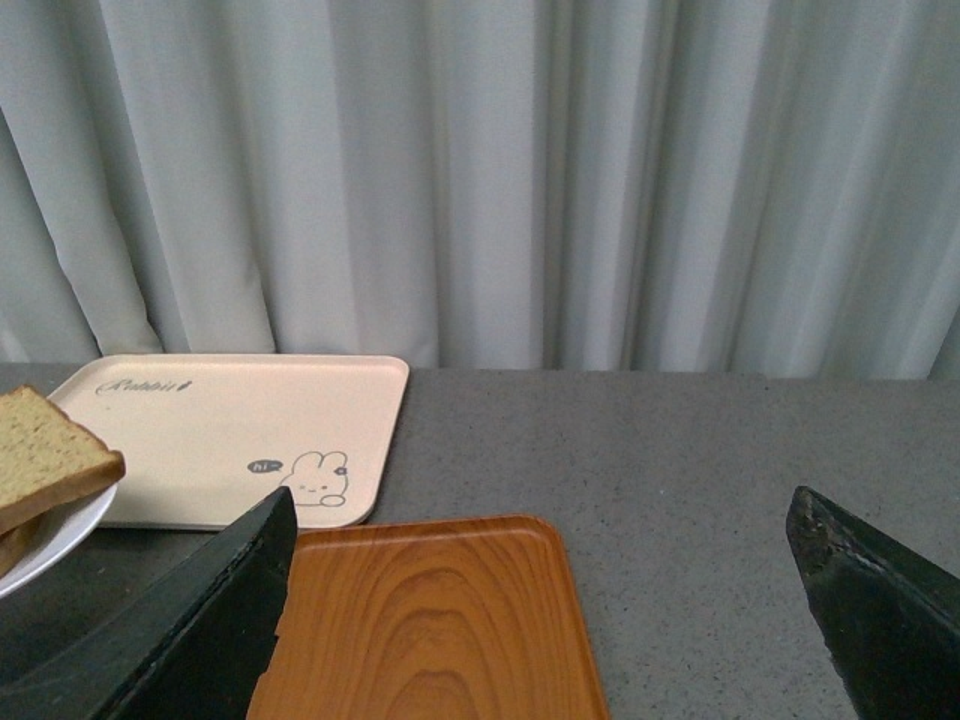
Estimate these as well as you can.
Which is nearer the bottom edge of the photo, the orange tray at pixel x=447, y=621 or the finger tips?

the orange tray at pixel x=447, y=621

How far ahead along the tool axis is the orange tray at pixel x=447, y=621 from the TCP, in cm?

18.8

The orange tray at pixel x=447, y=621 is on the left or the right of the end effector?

left

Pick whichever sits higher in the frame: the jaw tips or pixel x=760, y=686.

the jaw tips

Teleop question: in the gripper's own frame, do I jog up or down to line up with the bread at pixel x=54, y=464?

down

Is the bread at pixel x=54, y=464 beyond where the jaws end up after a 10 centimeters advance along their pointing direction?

yes

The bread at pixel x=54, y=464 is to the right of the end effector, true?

no

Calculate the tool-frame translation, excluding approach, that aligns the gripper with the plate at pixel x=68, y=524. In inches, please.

left by 9.8, down by 7.2

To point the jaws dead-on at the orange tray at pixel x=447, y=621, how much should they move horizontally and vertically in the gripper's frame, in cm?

left by 3.1, down by 28.2

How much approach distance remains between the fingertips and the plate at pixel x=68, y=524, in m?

0.177

